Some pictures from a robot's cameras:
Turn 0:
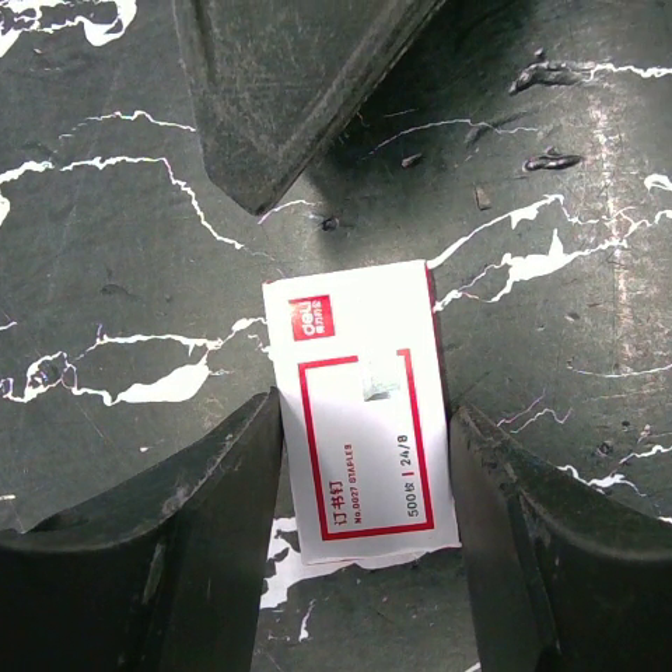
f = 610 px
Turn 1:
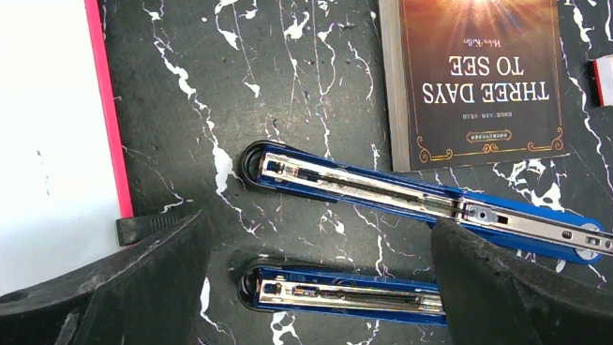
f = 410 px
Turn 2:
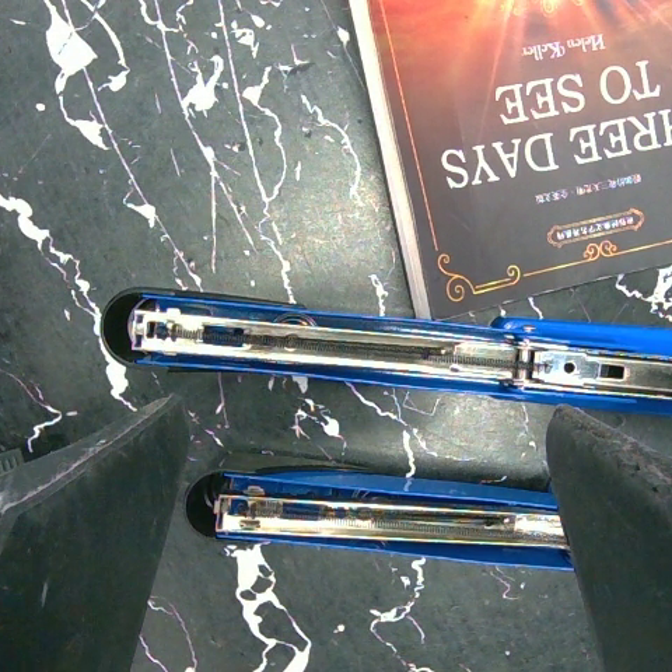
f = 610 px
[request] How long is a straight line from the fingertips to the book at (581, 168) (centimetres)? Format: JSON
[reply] {"result_cm": 13.5}
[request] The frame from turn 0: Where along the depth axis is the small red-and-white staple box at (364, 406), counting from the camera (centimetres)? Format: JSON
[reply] {"result_cm": 14.3}
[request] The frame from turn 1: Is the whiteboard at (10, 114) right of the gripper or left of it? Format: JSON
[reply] {"result": "left"}
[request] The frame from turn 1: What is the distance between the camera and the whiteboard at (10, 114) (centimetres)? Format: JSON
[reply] {"result_cm": 16.2}
